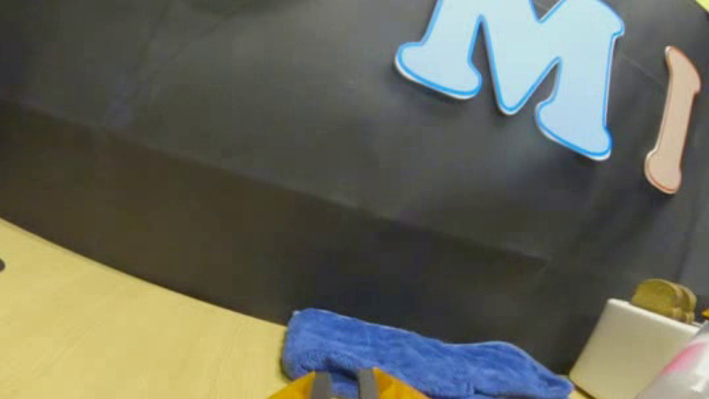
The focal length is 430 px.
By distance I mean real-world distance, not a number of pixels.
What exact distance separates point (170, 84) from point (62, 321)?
341mm

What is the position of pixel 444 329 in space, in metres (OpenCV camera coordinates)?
(0.132, 0.214, 0.574)

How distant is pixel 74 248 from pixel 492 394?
1.898ft

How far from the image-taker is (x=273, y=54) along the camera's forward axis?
50.0 centimetres

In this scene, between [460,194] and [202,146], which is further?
[460,194]

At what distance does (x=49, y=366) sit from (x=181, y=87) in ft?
1.284

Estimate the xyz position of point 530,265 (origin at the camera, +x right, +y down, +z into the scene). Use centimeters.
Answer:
(26.4, 11.2, 58.6)

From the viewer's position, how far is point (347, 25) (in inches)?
20.38

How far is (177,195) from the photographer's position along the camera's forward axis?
1.625ft

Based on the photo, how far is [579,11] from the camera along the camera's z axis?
0.584 meters

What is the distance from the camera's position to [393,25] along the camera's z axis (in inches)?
20.87

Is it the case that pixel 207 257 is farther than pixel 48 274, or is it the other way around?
pixel 207 257

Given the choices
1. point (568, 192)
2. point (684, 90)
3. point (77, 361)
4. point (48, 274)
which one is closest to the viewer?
point (77, 361)

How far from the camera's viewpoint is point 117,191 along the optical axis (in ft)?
1.580

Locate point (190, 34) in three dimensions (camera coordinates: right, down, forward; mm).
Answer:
(-209, -240, 473)

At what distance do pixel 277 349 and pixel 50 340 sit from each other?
251mm

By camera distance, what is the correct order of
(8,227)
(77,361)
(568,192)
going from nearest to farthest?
(77,361)
(8,227)
(568,192)

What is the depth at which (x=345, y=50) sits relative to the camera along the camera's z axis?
1.703 ft

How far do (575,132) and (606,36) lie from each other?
23.2 centimetres

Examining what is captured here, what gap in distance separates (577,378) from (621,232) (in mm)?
287

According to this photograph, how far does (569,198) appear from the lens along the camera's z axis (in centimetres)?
59.0

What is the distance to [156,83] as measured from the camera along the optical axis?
470 mm

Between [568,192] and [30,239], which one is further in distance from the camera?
[568,192]
